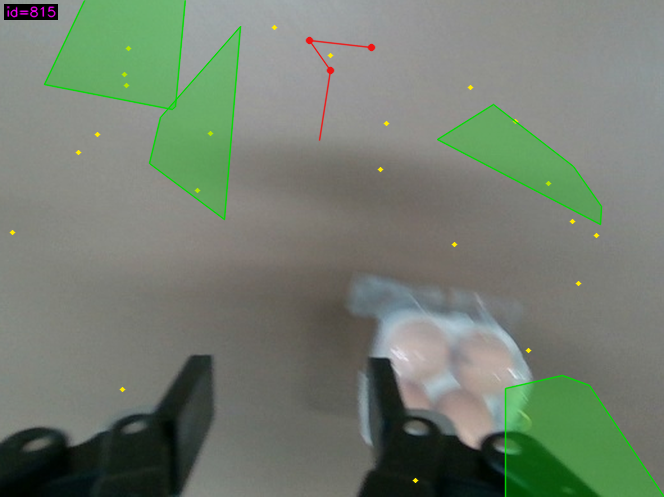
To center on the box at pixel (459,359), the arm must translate right.
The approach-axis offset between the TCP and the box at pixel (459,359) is 175 millimeters.
